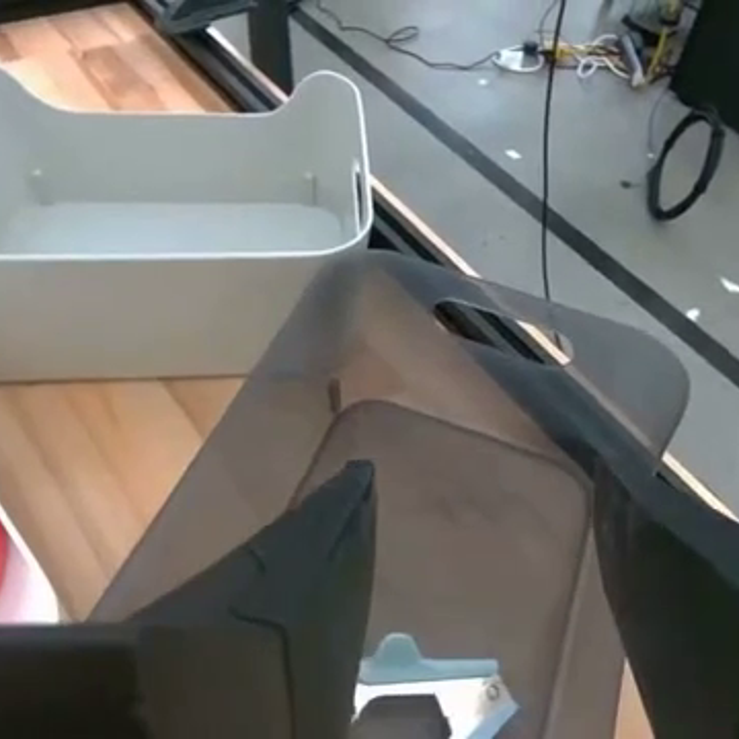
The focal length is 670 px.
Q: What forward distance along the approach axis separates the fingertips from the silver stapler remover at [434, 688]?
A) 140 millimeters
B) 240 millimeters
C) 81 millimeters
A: C
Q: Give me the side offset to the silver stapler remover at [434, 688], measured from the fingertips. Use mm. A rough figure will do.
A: 9 millimeters to the left
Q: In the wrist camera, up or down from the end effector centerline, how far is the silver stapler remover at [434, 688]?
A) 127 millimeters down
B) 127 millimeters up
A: A
